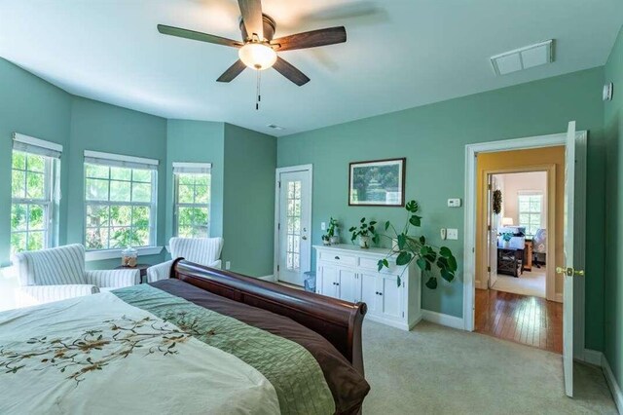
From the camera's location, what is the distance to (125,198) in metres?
4.15

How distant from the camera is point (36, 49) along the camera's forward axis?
254 cm

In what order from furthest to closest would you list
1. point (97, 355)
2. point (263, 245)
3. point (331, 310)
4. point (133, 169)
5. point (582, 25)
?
point (263, 245)
point (133, 169)
point (582, 25)
point (331, 310)
point (97, 355)

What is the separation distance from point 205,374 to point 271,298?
2.87ft

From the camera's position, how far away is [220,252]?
13.7ft

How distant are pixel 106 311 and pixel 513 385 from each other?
9.59 ft

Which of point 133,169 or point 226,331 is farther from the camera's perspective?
point 133,169

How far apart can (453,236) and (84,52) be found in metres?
4.09

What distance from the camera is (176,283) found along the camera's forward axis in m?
2.34

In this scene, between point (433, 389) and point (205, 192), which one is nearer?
point (433, 389)

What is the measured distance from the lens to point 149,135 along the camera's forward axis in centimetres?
430

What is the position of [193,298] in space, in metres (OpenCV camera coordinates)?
(-0.79, 0.61, 1.98)

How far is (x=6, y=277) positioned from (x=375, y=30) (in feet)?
12.9

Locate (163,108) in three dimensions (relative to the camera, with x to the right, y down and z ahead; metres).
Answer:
(-2.02, -1.34, 4.01)

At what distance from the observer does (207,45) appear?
241 centimetres

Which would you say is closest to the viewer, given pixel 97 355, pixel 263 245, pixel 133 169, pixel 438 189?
pixel 97 355

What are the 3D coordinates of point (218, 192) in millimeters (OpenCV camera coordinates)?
(-1424, -231, 4516)

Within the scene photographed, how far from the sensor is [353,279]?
12.1ft

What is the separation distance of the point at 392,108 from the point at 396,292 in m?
2.31

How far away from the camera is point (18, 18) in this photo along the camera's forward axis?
212cm

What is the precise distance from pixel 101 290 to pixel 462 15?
4.13 metres

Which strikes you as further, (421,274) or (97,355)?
(421,274)

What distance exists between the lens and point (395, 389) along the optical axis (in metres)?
2.21
